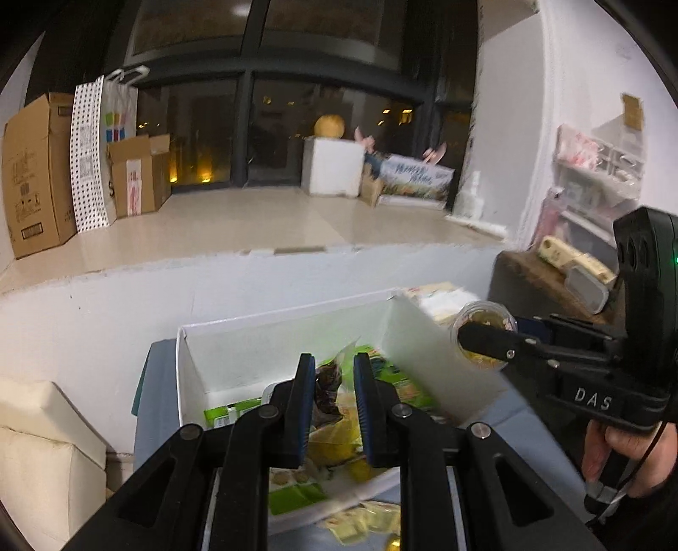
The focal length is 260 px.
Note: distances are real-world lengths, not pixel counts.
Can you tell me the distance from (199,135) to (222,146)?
95 millimetres

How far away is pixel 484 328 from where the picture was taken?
0.460 feet

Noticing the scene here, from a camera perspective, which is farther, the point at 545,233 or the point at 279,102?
the point at 279,102

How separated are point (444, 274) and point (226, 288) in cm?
47.7

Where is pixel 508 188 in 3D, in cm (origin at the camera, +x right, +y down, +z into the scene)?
(53.7, -32.2, 62.4)

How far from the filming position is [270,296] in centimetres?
44.3

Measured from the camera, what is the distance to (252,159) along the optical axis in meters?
0.792

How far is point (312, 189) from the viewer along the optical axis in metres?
0.743

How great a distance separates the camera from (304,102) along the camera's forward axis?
0.729m

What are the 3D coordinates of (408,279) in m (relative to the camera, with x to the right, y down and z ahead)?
(0.159, -0.029, 0.544)

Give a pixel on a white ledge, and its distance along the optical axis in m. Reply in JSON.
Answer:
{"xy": [254, 237], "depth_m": 0.442}

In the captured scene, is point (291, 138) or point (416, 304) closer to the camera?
point (416, 304)

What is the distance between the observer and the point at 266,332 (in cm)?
29.4

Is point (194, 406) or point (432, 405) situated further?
point (432, 405)

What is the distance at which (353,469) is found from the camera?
23.8 cm

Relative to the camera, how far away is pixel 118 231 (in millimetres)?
432

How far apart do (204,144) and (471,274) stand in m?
0.923

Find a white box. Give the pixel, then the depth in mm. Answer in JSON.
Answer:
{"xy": [237, 339], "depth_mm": 282}

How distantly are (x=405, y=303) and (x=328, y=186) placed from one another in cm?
53.8
